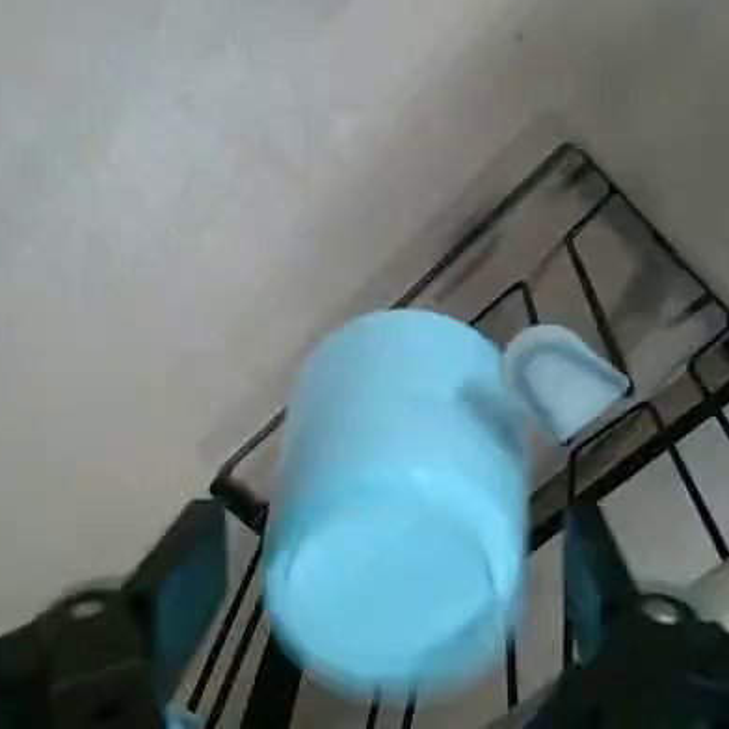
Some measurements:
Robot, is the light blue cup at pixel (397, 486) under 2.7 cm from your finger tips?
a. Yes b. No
a.
